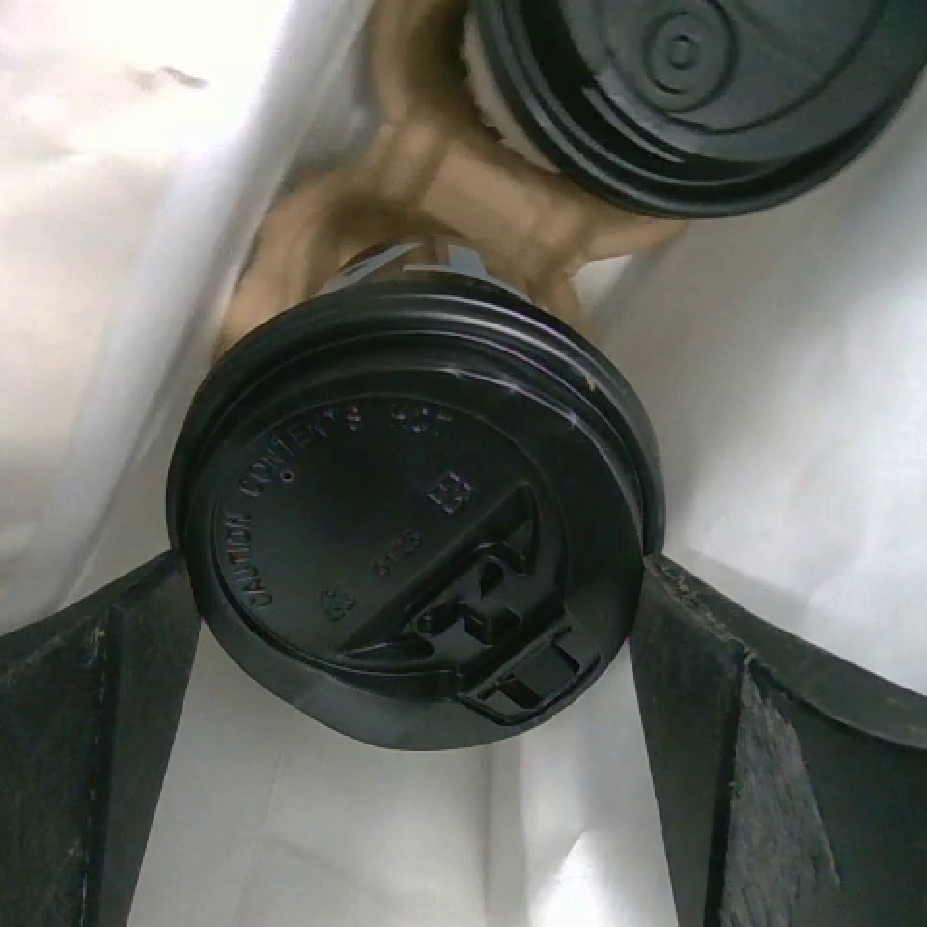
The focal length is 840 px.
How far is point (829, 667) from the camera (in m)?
0.093
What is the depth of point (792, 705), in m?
0.081
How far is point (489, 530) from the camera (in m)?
0.140
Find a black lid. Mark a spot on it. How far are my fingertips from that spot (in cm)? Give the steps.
Where the fingertips would meet: at (410, 571), depth ~ 14.9 cm
Black lid: at (416, 506), depth ~ 13.9 cm
Forward = object depth - fingertip depth = 13.9 - 14.9 = -1.0 cm
Right of the fingertips ~ 0.1 cm
Down from the fingertips ~ -1.2 cm
Distance = sqrt(forward**2 + right**2 + down**2) = sqrt((-1.0)**2 + 0.1**2 + (-1.2)**2) = 1.6 cm
